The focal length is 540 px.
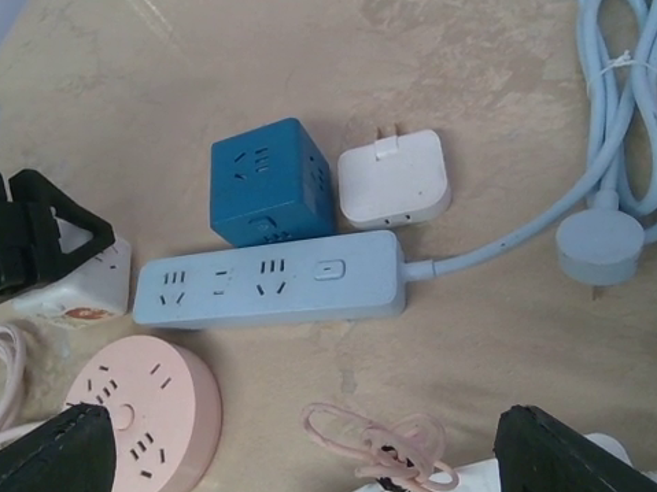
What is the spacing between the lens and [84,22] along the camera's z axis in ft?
1.828

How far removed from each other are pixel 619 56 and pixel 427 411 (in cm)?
21.2

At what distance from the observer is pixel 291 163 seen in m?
0.300

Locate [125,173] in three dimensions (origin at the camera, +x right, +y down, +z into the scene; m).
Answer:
(-0.168, -0.060, 0.436)

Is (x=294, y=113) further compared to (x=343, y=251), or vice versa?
(x=294, y=113)

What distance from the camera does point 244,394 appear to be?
31.9cm

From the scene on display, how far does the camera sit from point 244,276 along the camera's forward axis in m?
0.319

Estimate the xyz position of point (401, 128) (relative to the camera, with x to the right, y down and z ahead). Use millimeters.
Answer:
(47, -77, 356)

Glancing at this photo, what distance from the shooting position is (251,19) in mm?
457

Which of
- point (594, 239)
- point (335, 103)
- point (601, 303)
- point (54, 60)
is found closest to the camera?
point (594, 239)

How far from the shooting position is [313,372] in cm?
30.9

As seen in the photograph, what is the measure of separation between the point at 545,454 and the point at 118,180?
0.421m

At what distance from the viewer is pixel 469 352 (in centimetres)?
28.3

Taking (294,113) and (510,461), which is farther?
(294,113)

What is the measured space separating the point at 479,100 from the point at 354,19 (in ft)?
0.427

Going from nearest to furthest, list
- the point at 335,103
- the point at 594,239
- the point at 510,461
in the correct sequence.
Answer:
the point at 510,461
the point at 594,239
the point at 335,103

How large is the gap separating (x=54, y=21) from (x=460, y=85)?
0.477 metres

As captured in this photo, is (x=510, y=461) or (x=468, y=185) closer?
(x=510, y=461)

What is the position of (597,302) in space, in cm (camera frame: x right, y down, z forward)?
(13.3, 2.8, 27.2)

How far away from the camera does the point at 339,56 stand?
15.81 inches

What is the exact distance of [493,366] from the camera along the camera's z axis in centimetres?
27.7

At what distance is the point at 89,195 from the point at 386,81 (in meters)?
0.259

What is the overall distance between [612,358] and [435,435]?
92mm
